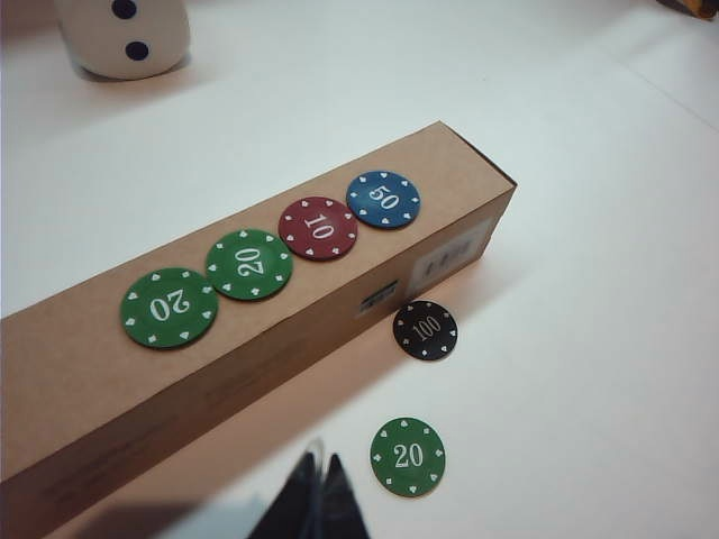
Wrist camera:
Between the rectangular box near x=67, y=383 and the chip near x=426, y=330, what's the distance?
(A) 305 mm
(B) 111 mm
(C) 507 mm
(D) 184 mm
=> (D)
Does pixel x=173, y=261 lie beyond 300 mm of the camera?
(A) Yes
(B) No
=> (B)
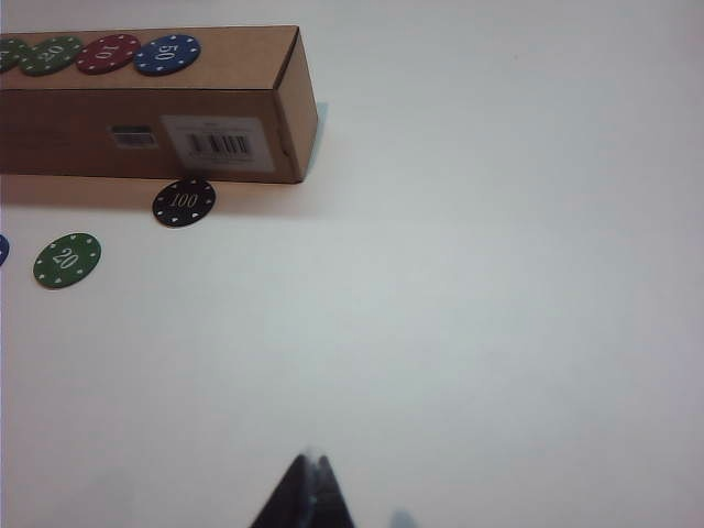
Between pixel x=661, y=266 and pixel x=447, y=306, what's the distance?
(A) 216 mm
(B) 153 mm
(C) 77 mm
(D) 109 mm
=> (D)
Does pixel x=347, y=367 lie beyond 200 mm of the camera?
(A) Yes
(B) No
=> (A)
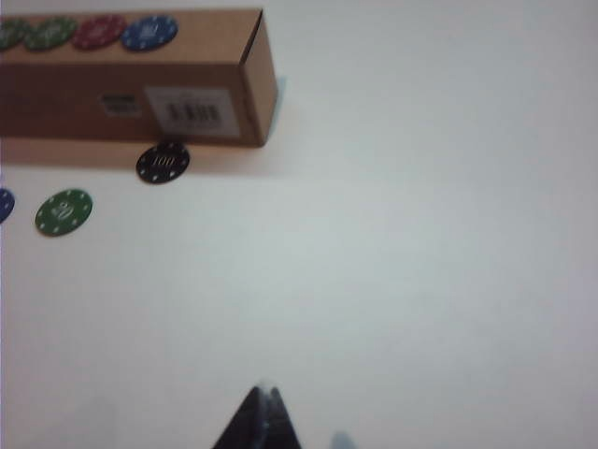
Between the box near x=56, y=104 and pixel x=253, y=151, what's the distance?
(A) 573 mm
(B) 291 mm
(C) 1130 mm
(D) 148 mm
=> (D)
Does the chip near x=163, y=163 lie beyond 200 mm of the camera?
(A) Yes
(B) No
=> (A)
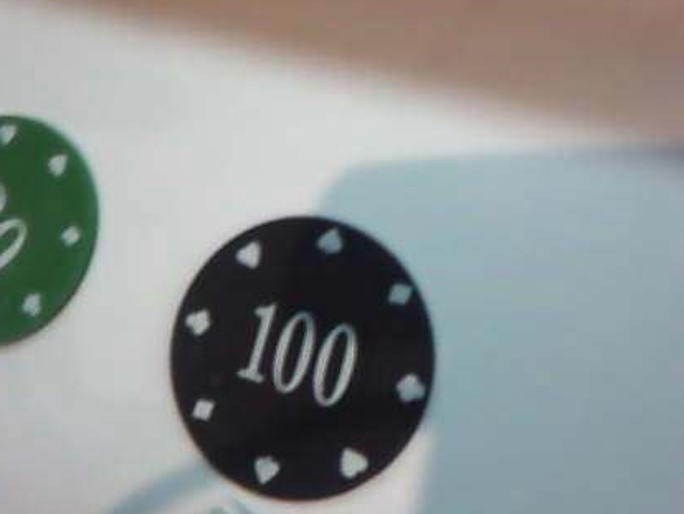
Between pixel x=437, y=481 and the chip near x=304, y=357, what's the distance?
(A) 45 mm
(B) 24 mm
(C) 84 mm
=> (B)
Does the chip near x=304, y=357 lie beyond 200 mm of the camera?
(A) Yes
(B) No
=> (B)
